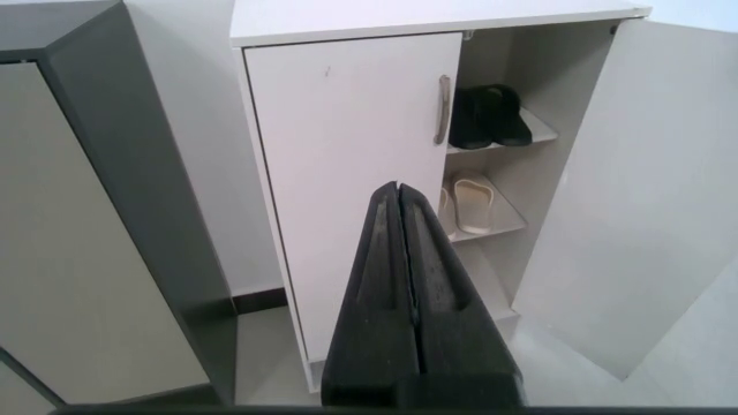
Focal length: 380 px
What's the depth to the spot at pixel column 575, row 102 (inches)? 17.7 inches.
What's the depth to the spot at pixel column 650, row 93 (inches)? 14.9 inches.
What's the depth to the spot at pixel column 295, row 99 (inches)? 12.6 inches.
